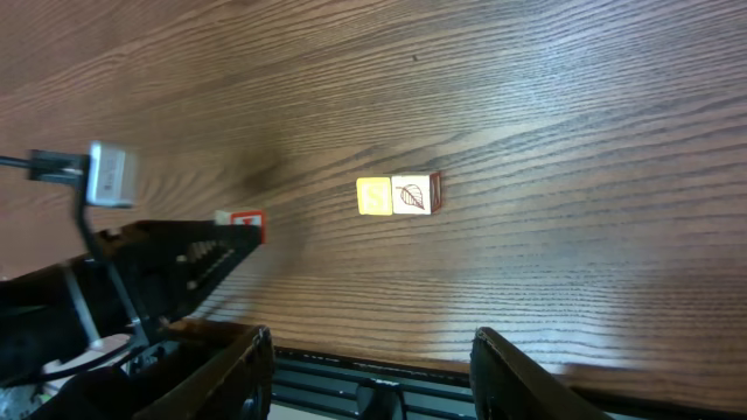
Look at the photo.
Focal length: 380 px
(1) What's the left-right separation from the fingertips to the leaf drawing at pixel column 411, row 194 (inches)? Roughly is fine.
Solution: 1 inch to the right
(2) The yellow block at pixel column 375, row 187 closer than 5 inches to the fingertips? Return a boolean.
Solution: False
(3) Ignoring left-right and up-down, how far ahead of the fingers along the tool axis is the leaf drawing at pixel column 411, row 194 (inches)? Roughly is fine.
Solution: 8 inches
